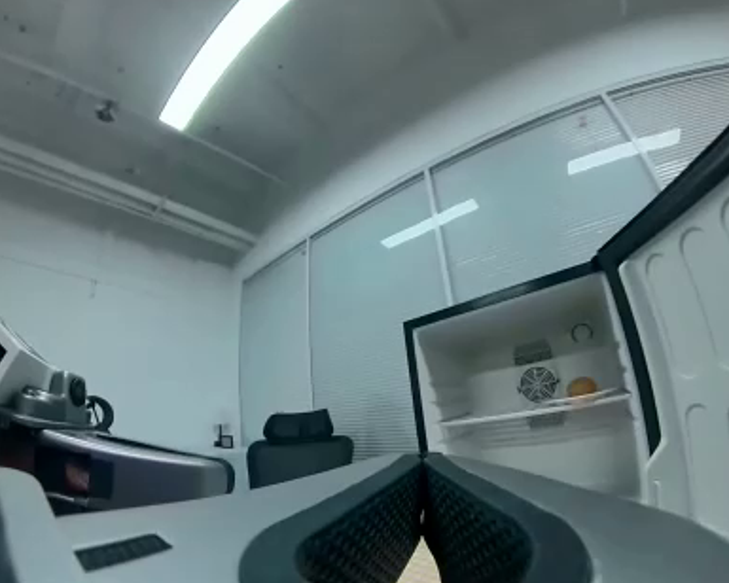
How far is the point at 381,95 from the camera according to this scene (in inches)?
84.08

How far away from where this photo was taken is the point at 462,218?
4.564ft

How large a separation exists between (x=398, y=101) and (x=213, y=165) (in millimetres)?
1799

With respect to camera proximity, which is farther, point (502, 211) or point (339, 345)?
point (339, 345)

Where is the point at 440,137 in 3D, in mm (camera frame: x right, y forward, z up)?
(433, 1612, 957)

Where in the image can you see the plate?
(582, 388)

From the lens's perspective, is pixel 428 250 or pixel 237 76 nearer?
pixel 428 250

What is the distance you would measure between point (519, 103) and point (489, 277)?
3.421 feet

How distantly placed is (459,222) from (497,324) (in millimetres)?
986

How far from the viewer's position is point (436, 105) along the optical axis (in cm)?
171.1

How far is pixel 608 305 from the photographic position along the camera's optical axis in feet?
1.091

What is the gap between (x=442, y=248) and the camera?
1423 mm

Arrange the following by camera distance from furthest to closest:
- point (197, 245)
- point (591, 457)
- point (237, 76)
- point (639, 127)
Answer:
point (197, 245)
point (237, 76)
point (639, 127)
point (591, 457)

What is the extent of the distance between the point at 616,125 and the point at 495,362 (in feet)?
4.377

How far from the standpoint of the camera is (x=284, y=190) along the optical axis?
2.779m

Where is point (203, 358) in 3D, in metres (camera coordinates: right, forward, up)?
(-1.504, 2.522, -0.593)

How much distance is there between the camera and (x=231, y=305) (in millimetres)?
2888

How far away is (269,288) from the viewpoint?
2.535 meters
